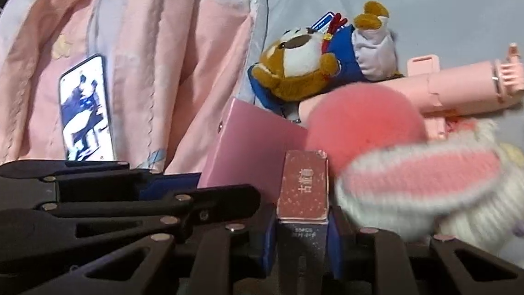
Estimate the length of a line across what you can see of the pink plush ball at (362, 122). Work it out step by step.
Physical size ~ 6.7 cm
Edges: (306, 144), (411, 103)
Apparent size = sqrt((411 - 306)**2 + (144 - 103)**2) = 113 px
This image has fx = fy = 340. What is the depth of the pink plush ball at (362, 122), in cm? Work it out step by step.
Depth = focal length * physical size / apparent size = 340 * 6.7 / 113 = 20.2 cm
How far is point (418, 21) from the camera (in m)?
0.29
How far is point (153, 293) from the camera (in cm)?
6.4
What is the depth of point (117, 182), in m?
0.16
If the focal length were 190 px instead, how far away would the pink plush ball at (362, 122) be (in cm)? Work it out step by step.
Depth = focal length * physical size / apparent size = 190 * 6.7 / 113 = 11.3 cm
